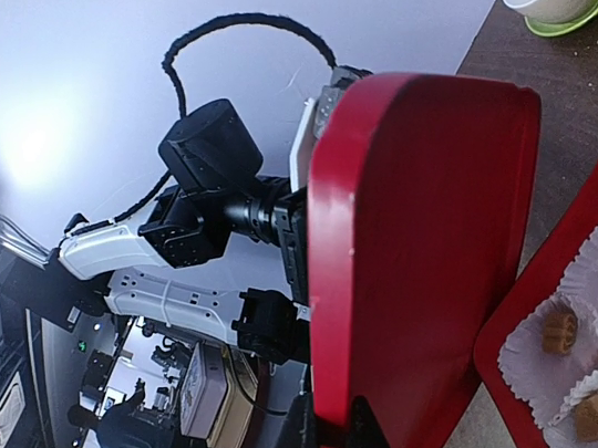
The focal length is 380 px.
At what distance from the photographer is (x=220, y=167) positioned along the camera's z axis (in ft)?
0.907

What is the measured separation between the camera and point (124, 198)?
656 mm

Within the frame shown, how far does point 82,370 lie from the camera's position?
3736 millimetres

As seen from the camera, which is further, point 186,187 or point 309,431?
point 186,187

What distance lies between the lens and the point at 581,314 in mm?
180

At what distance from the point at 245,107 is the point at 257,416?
1.991ft

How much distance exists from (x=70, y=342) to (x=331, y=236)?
4921 millimetres

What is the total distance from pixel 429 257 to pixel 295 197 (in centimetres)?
14.1

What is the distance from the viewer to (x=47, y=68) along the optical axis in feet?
1.751

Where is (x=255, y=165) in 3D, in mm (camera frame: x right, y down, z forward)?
(-35, -46, 294)

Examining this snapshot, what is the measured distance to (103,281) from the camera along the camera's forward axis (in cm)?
47.0

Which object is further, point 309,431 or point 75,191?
point 75,191

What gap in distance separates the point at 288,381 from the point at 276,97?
19.90 inches

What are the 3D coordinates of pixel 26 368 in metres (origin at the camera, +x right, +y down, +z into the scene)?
(-3.434, 1.822, 3.622)

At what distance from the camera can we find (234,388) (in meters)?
0.755

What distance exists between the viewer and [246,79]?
1.848 feet

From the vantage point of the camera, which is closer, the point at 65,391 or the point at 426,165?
the point at 426,165

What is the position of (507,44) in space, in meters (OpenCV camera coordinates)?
(0.257, -0.223, 0.379)

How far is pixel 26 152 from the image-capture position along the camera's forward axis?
607mm

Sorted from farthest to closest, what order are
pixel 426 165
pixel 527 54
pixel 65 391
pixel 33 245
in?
pixel 65 391 > pixel 33 245 > pixel 527 54 > pixel 426 165

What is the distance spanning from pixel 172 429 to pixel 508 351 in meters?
3.131

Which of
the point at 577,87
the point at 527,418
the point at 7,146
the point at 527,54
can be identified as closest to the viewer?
the point at 527,418

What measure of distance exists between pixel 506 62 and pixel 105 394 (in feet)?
13.608
